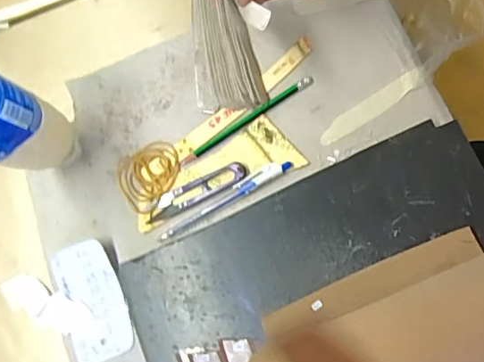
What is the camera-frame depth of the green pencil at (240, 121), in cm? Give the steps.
Edge pixels: (180, 162), (312, 77)
Physical size across the view ≈ 14.8 cm
Size in the image = √((312 - 180)² + (162 - 77)²) = 157 px
Focal length ≈ 500 px
Distance from the camera = focal length × physical size / size in the image = 500 × 14.8 / 157 = 47.1 cm
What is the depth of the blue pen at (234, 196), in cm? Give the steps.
Edge pixels: (160, 236), (291, 161)
Physical size across the view ≈ 13.6 cm
Size in the image = √((291 - 160)² + (236 - 161)²) = 151 px
Distance from the camera = focal length × physical size / size in the image = 500 × 13.6 / 151 = 45.0 cm
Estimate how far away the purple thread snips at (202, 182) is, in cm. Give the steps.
Edge pixels: (148, 220), (248, 170)
Physical size across the view ≈ 10.2 cm
Size in the image = √((248 - 148)² + (220 - 170)²) = 112 px
Distance from the camera = focal length × physical size / size in the image = 500 × 10.2 / 112 = 45.5 cm
